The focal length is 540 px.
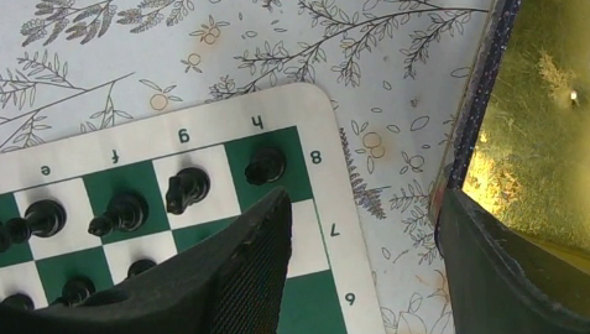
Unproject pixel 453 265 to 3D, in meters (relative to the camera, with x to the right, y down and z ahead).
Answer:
(0.038, 0.024, 0.125)

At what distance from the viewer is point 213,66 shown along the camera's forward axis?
26.5 centimetres

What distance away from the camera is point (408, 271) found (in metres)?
0.267

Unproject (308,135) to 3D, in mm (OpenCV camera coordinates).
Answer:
(7, -16, 262)

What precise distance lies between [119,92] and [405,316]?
0.181m

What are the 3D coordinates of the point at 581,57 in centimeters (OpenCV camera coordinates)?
(13.4, -5.1, 23.1)

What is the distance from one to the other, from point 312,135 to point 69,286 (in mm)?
147

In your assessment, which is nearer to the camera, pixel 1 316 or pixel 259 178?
pixel 1 316

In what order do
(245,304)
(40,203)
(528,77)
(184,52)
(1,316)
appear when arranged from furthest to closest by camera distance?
(40,203), (184,52), (528,77), (245,304), (1,316)

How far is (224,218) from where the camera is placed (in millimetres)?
277

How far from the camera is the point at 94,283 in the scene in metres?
0.294

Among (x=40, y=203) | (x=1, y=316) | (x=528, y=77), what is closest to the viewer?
(x=1, y=316)

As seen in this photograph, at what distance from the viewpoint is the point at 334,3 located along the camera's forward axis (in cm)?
25.0

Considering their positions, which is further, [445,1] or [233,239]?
[445,1]

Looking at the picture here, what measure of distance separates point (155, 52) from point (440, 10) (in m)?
0.139

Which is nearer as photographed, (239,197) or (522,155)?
(522,155)

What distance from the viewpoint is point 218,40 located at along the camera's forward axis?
0.263 m

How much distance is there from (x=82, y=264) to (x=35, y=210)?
35 mm

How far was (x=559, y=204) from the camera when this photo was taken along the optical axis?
0.804ft

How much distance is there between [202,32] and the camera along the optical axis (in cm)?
26.3

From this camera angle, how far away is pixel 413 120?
0.832ft

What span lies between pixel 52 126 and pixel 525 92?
232 millimetres

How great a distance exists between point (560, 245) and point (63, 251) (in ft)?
0.821
